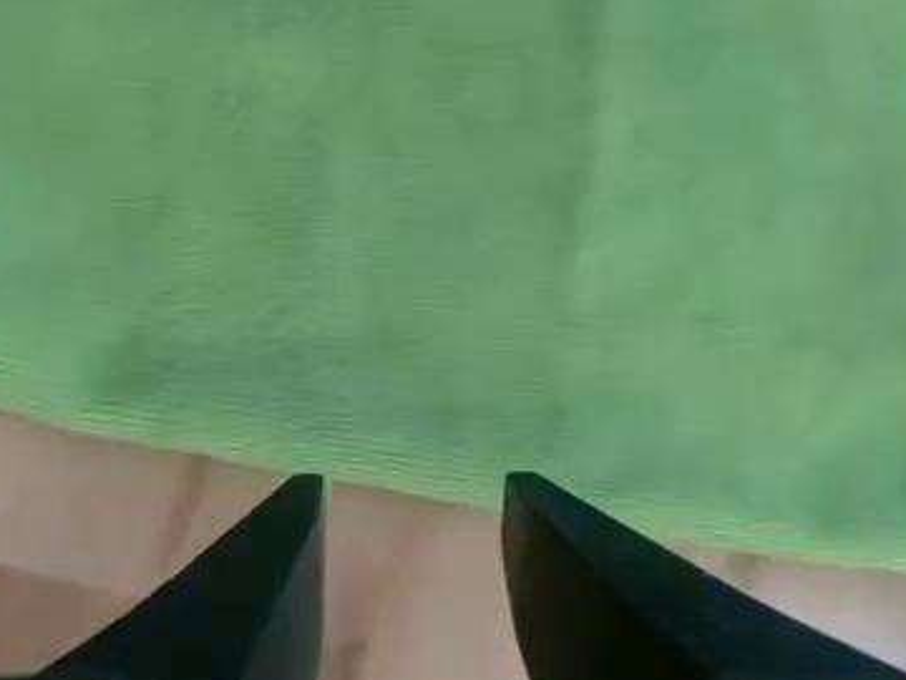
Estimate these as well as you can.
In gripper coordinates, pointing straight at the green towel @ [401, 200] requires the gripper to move up.
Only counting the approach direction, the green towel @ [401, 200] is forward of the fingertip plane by 3.0 in.
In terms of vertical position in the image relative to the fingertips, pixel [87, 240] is further up.
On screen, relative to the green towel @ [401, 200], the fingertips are lower.
